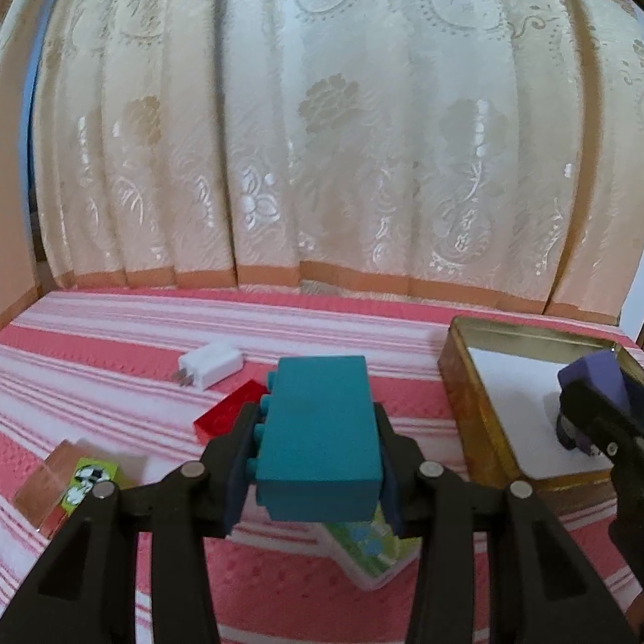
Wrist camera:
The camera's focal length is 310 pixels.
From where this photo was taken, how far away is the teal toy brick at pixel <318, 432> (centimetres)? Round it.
Maybe 10 centimetres.

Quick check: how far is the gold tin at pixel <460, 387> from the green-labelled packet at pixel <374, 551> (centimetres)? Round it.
16 centimetres

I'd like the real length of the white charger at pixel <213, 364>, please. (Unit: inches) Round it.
Estimated 2 inches.

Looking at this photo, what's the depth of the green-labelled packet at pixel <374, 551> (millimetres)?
I'd say 121 millimetres.

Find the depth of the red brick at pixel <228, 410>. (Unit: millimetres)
It's 208 millimetres away.

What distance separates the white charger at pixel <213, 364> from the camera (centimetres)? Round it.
Roughly 25 centimetres from the viewpoint.

